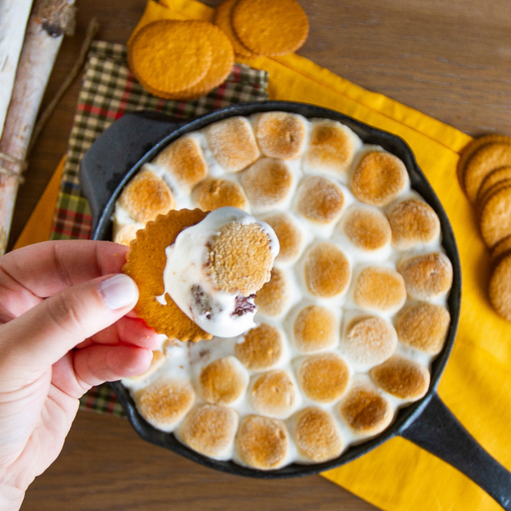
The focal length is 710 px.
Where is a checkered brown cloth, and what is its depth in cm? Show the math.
Position in the image: (100, 115)
Edges: (82, 406), (125, 48)
Size in pixels = sqrt((125 - 82)**2 + (406 - 48)**2) = 361 px
True size ~ 22.9 cm
Distance from the camera = focal length * true size / size in pixels = 710 * 22.9 / 361 = 45.0 cm
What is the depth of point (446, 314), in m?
0.420
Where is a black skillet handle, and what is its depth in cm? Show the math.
Position in the image: (120, 154)
Edges: (84, 194), (157, 112)
Size in pixels = sqrt((157 - 84)**2 + (194 - 112)**2) = 110 px
True size ~ 6.5 cm
Distance from the camera = focal length * true size / size in pixels = 710 * 6.5 / 110 = 42.0 cm
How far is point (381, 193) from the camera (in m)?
0.424
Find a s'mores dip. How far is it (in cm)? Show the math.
Position in the image: (310, 298)
Edges: (282, 111), (300, 462)
Size in pixels = sqrt((300 - 282)**2 + (462 - 111)**2) = 351 px
True size ~ 20.6 cm
Distance from the camera = focal length * true size / size in pixels = 710 * 20.6 / 351 = 41.7 cm
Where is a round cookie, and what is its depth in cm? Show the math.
Position in the image: (153, 271)
Edges: (157, 218), (169, 337)
Size in pixels = sqrt((169 - 157)**2 + (337 - 218)**2) = 120 px
True size ~ 5.7 cm
Distance from the camera = focal length * true size / size in pixels = 710 * 5.7 / 120 = 33.7 cm
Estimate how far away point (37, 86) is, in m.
0.457
